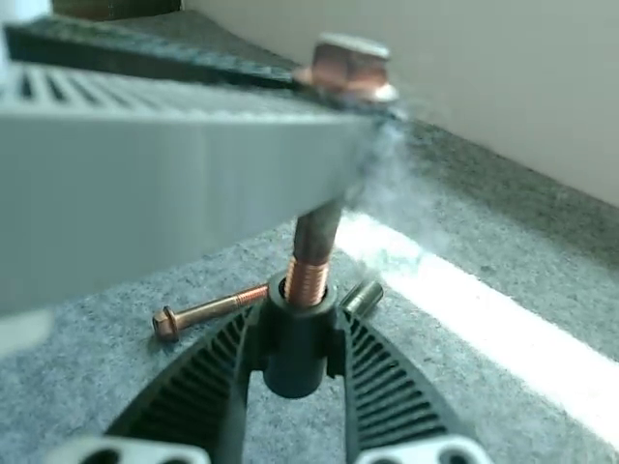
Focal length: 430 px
depth at the surface at (169, 37) - 59.8 centimeters
the black cylindrical sleeve at pixel (292, 362) ↔ the surface at (169, 37) distance - 60.0 centimeters
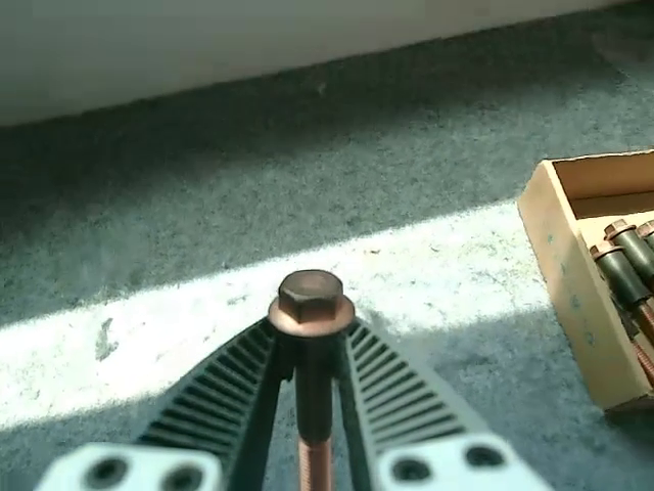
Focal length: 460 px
depth at the surface at (408, 342) - 29.4 centimeters
the copper bolt at pixel (312, 301) ↔ the surface at (463, 45) distance - 40.9 centimeters
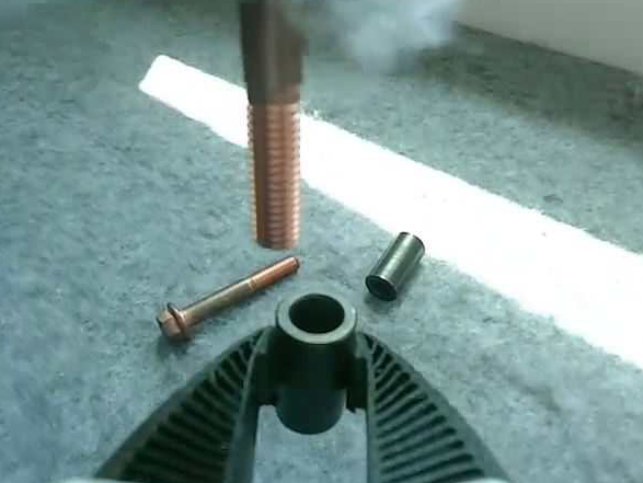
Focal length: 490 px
depth at the black cylindrical sleeve at pixel (316, 353) - 11.2 centimeters
the black cylindrical sleeve at pixel (316, 353) ↔ the grey carpet at pixel (85, 183) distance - 26.3 centimeters
